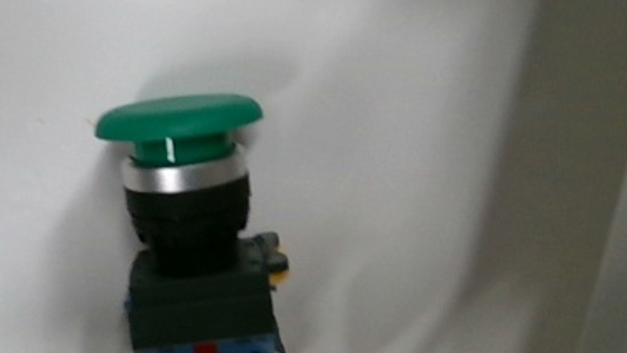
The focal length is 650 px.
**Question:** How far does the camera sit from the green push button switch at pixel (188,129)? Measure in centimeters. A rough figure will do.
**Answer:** 15

